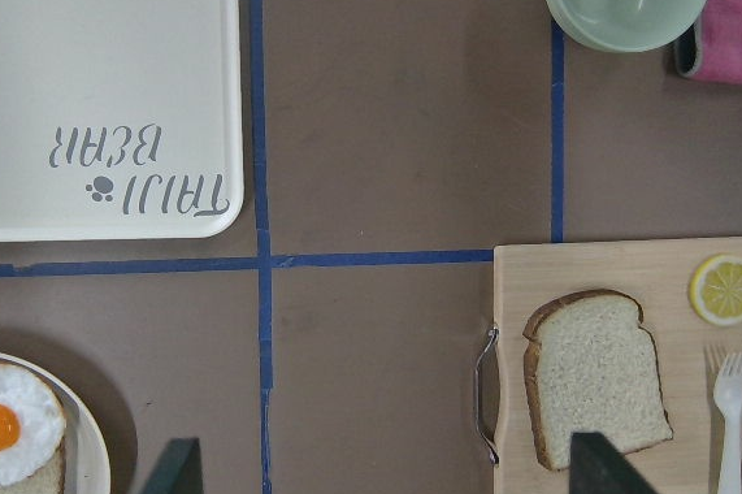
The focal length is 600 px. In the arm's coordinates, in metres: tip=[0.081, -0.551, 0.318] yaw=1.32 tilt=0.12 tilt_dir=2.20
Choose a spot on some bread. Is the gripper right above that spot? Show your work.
Bread: pixel (591, 380)
Going straight down, the gripper lands at: (322, 297)
Gap right in the image ≈ 0.216 m
Gap up in the image ≈ -0.072 m
Image right, in the arm's axes = (cos(yaw), sin(yaw)) = (cos(1.32), sin(1.32)) = (0.248, 0.969)
Image up, in the arm's axes = (-sin(yaw), cos(yaw)) = (-0.969, 0.248)
Move = gap right × image right + gap up × image up = 0.216 × (0.248, 0.969) + (-0.072) × (-0.969, 0.248) = (0.123, 0.191) m
New position = tip + move = (0.081, -0.551) + (0.123, 0.191) = (0.204, -0.360) m
Distance to move = √(0.123² + 0.191²) = 0.227 m
Lined up (within 0.02 m)? 0.227 ≥ 0.02, so no
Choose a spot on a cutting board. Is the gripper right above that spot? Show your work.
Cutting board: pixel (650, 269)
Going straight down, the gripper lands at: (322, 297)
Gap right in the image ≈ 0.264 m
Gap up in the image ≈ 0.017 m
Image right, in the arm's axes = (cos(yaw), sin(yaw)) = (cos(1.32), sin(1.32)) = (0.248, 0.969)
Image up, in the arm's axes = (-sin(yaw), cos(yaw)) = (-0.969, 0.248)
Move = gap right × image right + gap up × image up = 0.264 × (0.248, 0.969) + 0.017 × (-0.969, 0.248) = (0.049, 0.260) m
New position = tip + move = (0.081, -0.551) + (0.049, 0.260) = (0.130, -0.291) m
Distance to move = √(0.049² + 0.260²) = 0.265 m
Lined up (within 0.02 m)? 0.265 ≥ 0.02, so no
